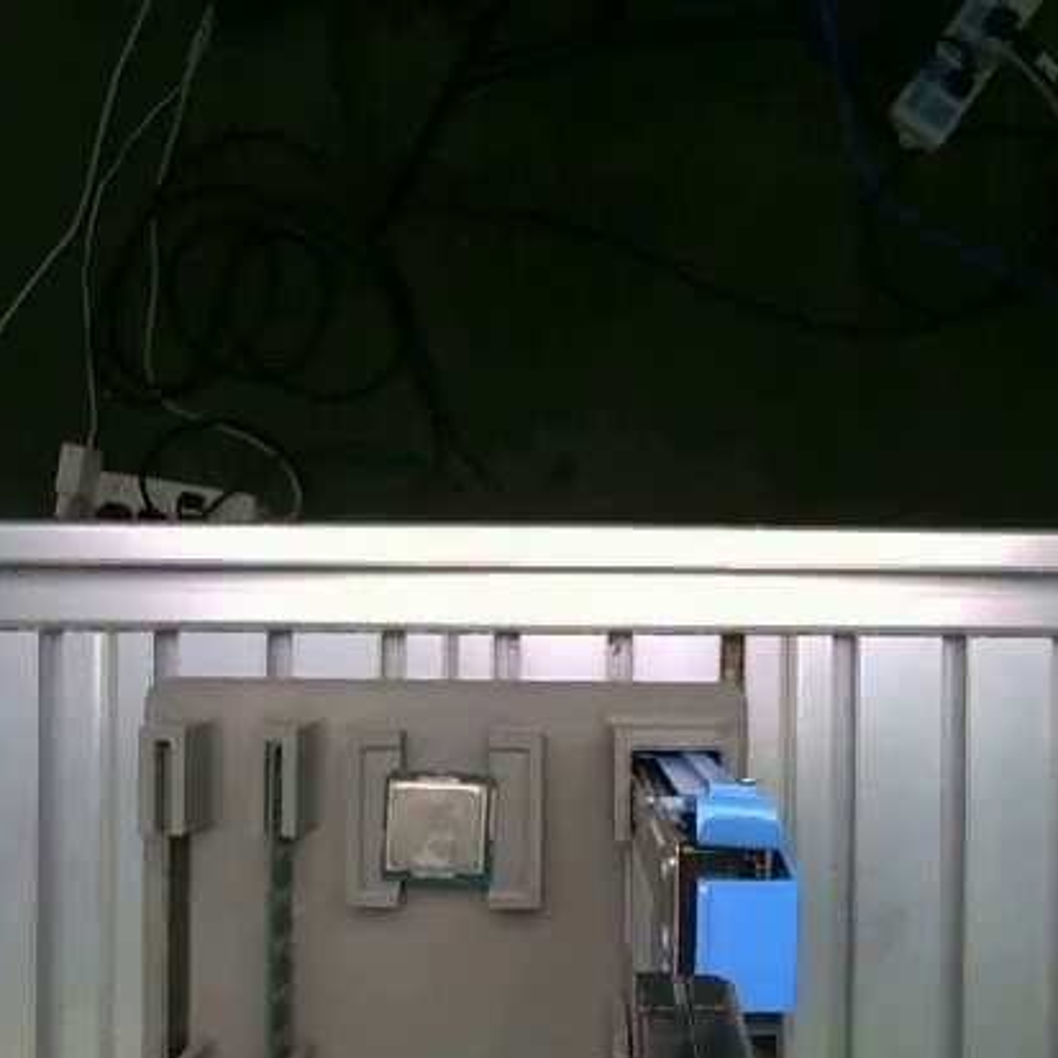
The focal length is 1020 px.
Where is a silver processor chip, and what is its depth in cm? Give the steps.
Location: (436, 821)
Opposite edges: (436, 880), (440, 775)
Size in the image = sqrt((440 - 436)^2 + (880 - 775)^2) = 105 px
Actual size ≈ 3.5 cm
Distance = focal length * actual size / size in the image = 1020 * 3.5 / 105 = 34.0 cm
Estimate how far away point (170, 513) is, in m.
1.161
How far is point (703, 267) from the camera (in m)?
1.187
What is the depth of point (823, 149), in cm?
118.7
